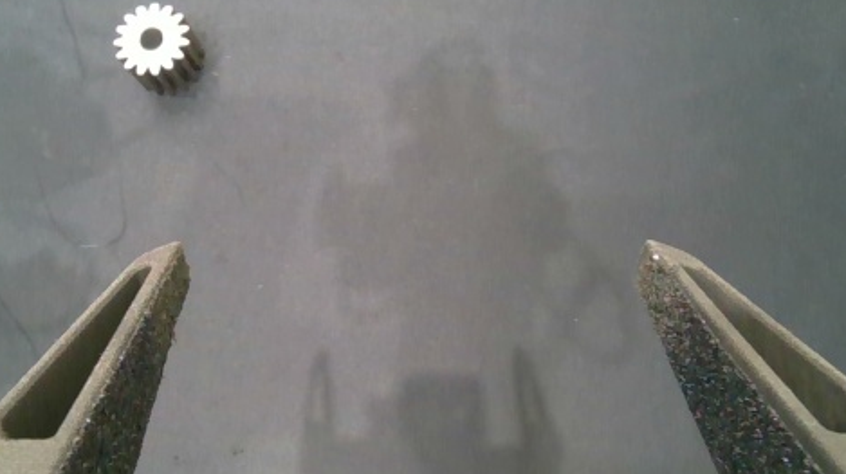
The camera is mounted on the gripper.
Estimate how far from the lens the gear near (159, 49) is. 31.6 cm.
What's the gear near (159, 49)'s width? 4.0 cm.
